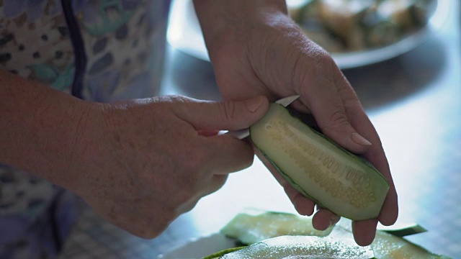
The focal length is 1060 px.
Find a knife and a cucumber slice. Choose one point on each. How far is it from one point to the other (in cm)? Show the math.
Knife: pixel (247, 130), depth ≈ 74.3 cm
Cucumber slice: pixel (319, 165), depth ≈ 70.1 cm
Gap in the image plane ≈ 5.2 cm
Depth gap = 74.3 - 70.1 = 4.2 cm
Distance = √(gap in the image plane² + depth gap²) = √(5.2² + 4.2²) = 6.7 cm
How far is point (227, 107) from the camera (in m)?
0.733
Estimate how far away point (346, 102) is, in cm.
73.3
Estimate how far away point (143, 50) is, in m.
0.885
